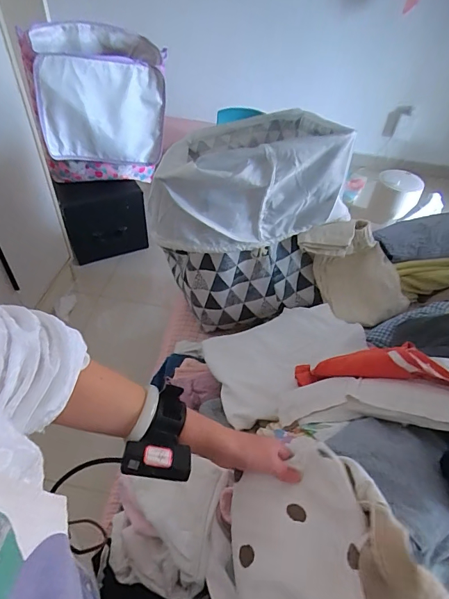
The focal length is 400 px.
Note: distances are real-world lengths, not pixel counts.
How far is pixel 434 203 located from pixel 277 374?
1612 mm

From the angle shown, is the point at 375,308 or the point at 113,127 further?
the point at 113,127

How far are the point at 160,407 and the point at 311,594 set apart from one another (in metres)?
0.246

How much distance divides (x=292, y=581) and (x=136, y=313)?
1.597m

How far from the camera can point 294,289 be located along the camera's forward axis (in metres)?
0.985

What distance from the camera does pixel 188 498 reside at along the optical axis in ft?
1.824

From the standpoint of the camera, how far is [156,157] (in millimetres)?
1688

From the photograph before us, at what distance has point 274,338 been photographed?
82.0 centimetres

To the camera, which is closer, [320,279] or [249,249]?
[249,249]

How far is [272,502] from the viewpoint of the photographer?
0.483 meters

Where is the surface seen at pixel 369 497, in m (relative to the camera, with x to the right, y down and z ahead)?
(0.161, 0.220, 0.443)

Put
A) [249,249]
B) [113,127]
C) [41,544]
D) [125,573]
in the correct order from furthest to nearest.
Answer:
[113,127]
[249,249]
[125,573]
[41,544]

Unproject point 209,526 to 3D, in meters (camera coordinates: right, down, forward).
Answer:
(-0.020, 0.299, 0.524)

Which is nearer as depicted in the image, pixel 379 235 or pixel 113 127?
pixel 379 235

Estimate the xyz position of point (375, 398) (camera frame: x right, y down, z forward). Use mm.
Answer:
(221, 145, 582)

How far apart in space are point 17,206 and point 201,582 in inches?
60.31

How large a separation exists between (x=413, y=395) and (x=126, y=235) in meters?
1.549

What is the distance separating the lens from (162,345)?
6.382 ft

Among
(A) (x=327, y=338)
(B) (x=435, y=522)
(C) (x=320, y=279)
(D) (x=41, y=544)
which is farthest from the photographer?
(C) (x=320, y=279)

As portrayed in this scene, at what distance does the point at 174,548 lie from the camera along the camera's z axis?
51.8cm

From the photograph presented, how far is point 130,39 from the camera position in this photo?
5.620 feet

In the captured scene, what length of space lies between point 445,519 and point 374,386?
186mm

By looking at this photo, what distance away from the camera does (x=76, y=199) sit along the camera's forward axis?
1758mm
